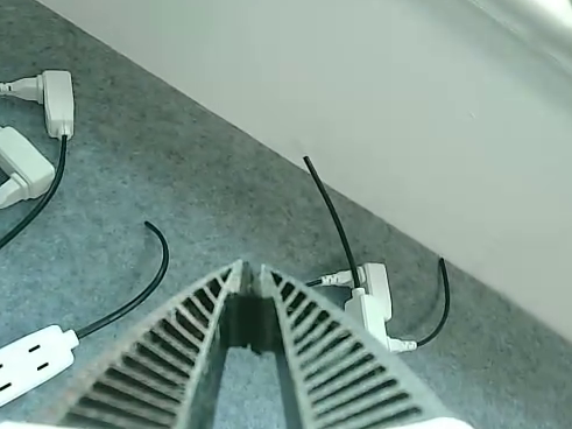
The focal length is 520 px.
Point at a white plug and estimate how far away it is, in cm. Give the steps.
Pixel: (14, 370)
Edge pixels: (17, 341), (40, 384)
Size in the image = √((40 − 17)² + (384 − 341)²) = 49 px
True size ≈ 3.0 cm
Depth = focal length × true size ÷ size in the image = 520 × 3.0 ÷ 49 = 31.8 cm
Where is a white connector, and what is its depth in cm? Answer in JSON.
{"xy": [50, 88], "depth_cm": 41.8}
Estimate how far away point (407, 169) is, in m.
0.476
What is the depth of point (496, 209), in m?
0.470
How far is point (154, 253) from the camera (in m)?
0.411
